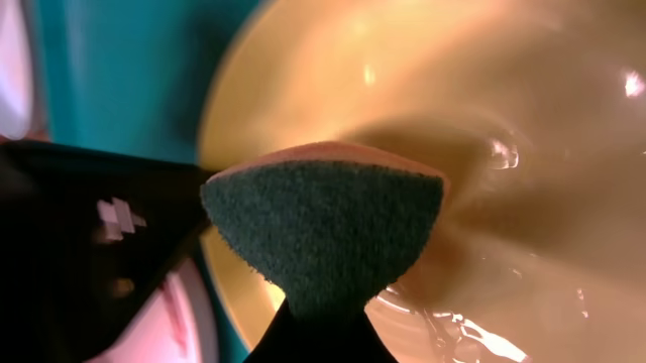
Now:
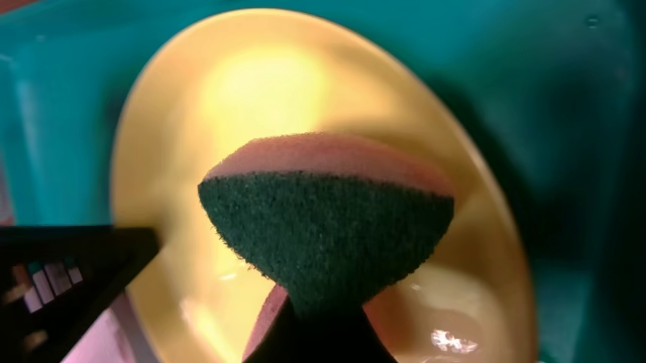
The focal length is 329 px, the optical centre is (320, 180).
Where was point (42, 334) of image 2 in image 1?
[129, 283]
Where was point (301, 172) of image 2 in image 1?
moved
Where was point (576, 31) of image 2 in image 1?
out of view
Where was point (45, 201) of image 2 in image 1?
[90, 118]
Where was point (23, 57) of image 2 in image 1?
out of view
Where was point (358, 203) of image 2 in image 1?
moved
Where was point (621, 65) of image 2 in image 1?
out of view
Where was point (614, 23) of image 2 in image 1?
out of view
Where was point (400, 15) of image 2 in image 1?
out of view
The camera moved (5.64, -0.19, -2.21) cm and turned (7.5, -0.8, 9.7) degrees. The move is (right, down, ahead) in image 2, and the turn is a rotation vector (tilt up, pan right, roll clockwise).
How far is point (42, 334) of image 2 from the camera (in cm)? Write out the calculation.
Match in image 1: (129, 283)
Lens distortion: small
Corrected for the turn = (129, 283) rotated by (-7.5, 0.8, -9.7) degrees = (149, 364)
Parallax in x = 149 − 42 = 107 px
Pixels from centre = 149 − 320 = -171 px
Depth = (focal length × move right − pixels from centre × move ahead) / parallax = (329 × 5.64 − (-171) × (-2.21)) / 107 = (1855.56 − 377.91) / 107 = 1477.65 / 107 = 13.8 cm
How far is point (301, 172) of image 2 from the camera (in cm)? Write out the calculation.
Match in image 1: it moved, so can't triangulate
Depth by eye ≈ 6.8 cm
